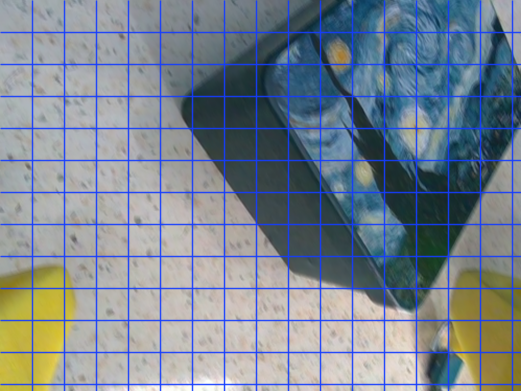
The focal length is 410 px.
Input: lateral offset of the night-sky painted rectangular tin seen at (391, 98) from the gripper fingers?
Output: 5.6cm to the right
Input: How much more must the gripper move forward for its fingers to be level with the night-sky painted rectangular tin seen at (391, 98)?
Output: 9.9cm
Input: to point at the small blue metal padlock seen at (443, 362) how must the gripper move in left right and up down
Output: 13.3cm to the right; 20.5cm down
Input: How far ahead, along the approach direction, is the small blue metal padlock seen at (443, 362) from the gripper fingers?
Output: 12.2cm
